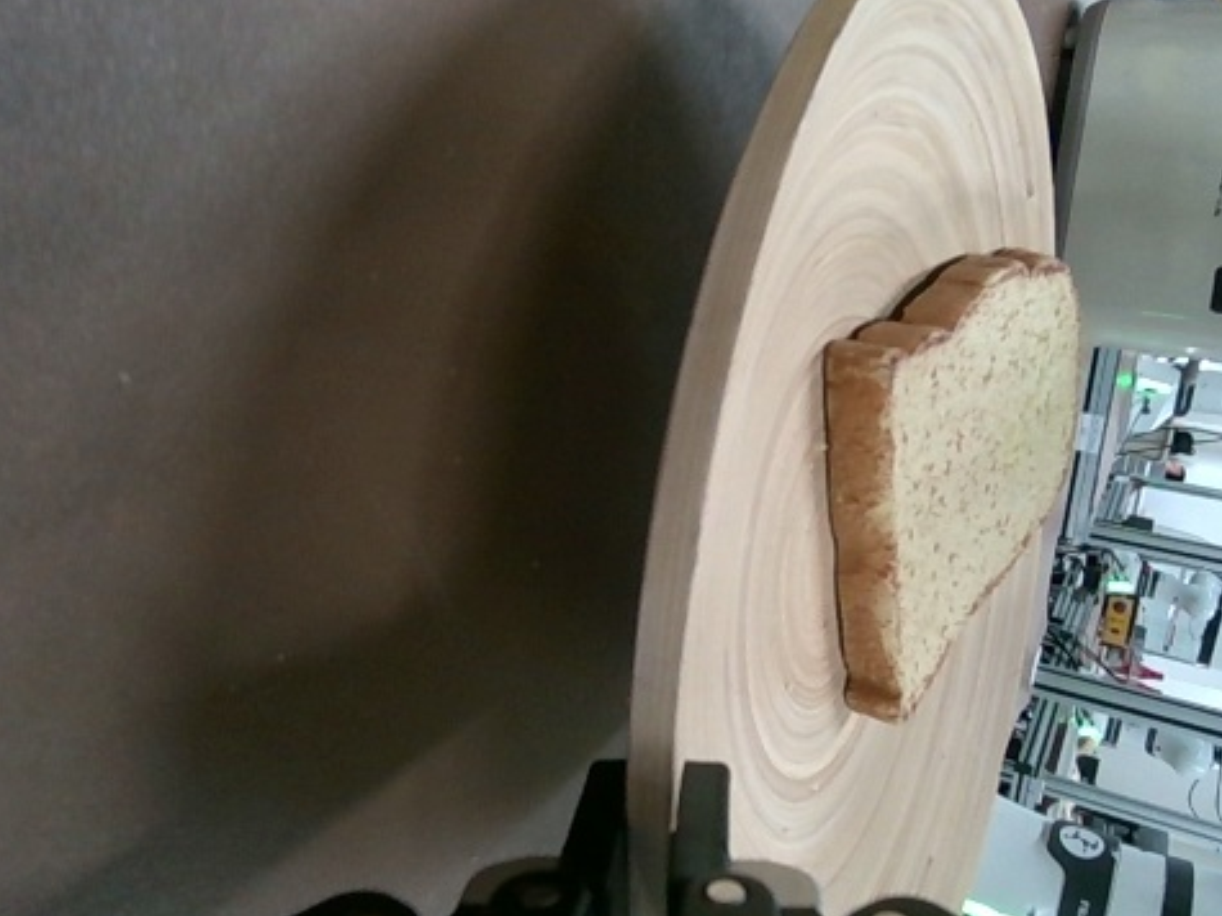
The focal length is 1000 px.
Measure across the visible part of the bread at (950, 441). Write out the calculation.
Real size ≈ 9.8 cm
Endpoints: (950, 263), (950, 644)
Size in pixels = 644 − 263 = 381 px
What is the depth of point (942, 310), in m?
0.230
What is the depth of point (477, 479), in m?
0.190
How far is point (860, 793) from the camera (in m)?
0.252
